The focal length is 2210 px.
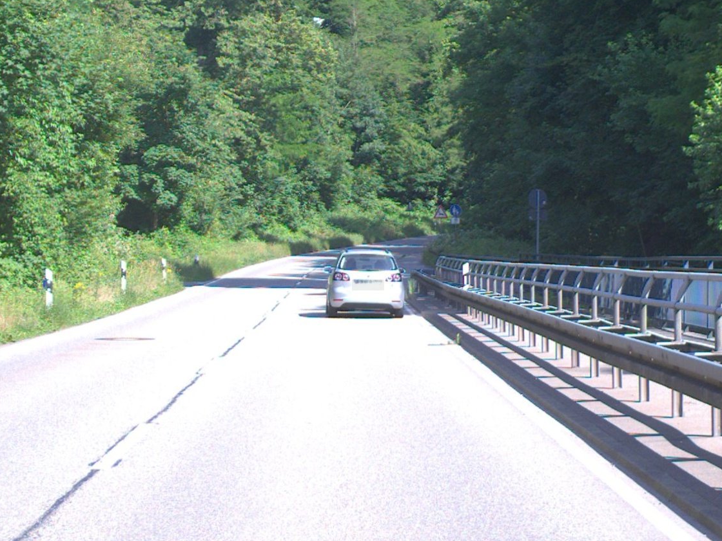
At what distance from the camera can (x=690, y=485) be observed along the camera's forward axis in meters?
13.9

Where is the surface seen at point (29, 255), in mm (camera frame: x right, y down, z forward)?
(-6747, -307, 44934)

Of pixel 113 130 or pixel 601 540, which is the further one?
pixel 113 130

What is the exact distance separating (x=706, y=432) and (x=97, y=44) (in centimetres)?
3881

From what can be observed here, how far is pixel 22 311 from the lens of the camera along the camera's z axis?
127ft

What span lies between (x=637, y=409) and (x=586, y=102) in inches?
2124

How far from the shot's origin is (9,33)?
146ft

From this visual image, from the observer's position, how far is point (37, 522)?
12534mm

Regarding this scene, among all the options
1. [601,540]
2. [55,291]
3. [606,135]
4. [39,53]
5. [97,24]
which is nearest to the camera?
[601,540]

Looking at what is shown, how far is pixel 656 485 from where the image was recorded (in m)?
14.5

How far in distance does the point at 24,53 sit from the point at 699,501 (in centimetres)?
3323

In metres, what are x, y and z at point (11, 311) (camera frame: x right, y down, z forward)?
(-5.98, 0.70, 37.75)

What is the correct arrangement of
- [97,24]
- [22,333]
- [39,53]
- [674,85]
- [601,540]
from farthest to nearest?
[674,85] → [97,24] → [39,53] → [22,333] → [601,540]

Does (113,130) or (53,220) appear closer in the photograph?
(53,220)

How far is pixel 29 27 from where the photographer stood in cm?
4496

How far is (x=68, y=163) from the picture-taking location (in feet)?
169

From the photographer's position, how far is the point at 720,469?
14.6m

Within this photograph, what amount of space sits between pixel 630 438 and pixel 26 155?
1240 inches

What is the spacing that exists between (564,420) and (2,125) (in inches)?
1052

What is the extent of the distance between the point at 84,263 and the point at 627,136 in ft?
86.6

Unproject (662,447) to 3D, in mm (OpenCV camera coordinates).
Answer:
(2239, 1306, 16407)

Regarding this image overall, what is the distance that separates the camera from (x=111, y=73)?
55440mm

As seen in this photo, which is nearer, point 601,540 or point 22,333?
point 601,540
